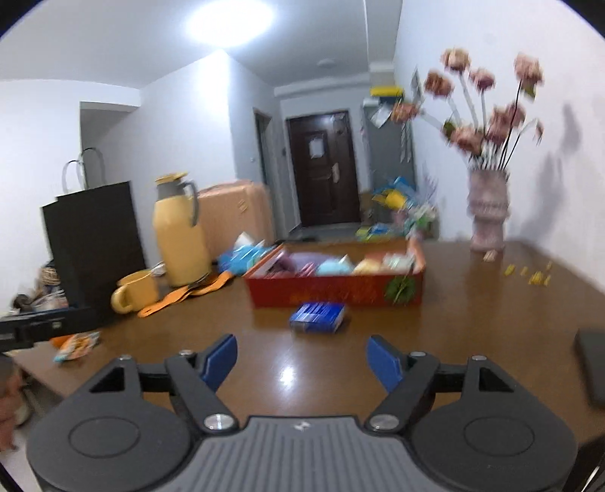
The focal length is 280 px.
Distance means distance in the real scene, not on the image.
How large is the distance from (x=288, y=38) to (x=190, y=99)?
1367mm

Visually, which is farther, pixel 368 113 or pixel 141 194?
pixel 141 194

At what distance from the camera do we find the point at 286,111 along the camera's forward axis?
14.837 ft

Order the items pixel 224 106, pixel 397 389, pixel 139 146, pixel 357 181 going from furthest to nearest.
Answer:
pixel 357 181 > pixel 139 146 > pixel 224 106 > pixel 397 389

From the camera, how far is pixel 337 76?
3.84m

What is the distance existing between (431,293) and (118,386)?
0.53 m

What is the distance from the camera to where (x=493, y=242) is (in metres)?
0.67

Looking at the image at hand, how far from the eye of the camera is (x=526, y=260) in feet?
1.88

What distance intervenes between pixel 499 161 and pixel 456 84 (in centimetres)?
91.6

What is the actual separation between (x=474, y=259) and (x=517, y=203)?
41.5 cm

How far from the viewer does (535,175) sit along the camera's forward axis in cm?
61.9

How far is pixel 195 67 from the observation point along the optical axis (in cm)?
254.6

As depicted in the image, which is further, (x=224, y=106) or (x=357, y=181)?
(x=357, y=181)

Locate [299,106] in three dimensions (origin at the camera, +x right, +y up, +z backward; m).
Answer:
(-0.077, 3.003, -4.433)

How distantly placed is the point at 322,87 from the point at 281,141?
47.69 inches

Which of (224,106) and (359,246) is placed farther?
(224,106)

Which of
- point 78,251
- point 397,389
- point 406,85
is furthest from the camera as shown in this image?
point 406,85

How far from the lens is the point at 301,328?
448 millimetres

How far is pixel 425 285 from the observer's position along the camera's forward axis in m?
0.54

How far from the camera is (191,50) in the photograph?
2210 millimetres

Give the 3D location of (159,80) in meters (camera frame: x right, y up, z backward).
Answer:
(-1.876, 2.501, -2.656)

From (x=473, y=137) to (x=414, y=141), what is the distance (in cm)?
263.1

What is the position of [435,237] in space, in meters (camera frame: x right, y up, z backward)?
(1.106, 0.300, -2.169)
